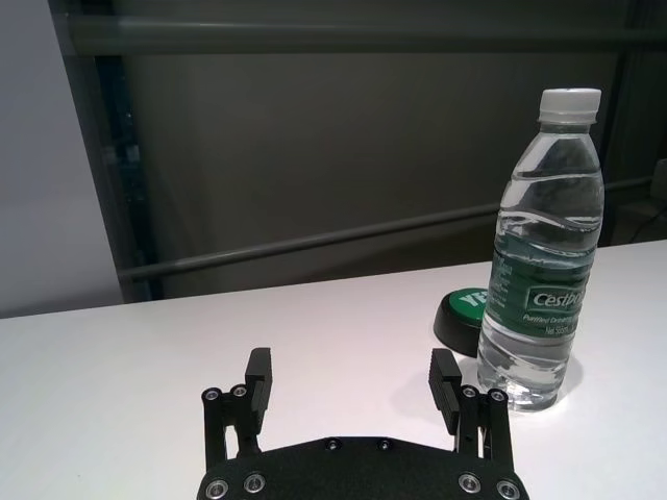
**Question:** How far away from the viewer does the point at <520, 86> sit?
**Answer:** 107.4 centimetres.

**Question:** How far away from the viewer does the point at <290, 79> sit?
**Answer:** 85.4 centimetres.

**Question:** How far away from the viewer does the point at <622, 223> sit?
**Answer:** 114.3 centimetres.

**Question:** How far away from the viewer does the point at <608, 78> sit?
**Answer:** 117.2 centimetres.

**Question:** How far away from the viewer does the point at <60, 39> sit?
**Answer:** 43.1 centimetres.

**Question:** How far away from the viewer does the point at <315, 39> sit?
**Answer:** 65.5 centimetres.

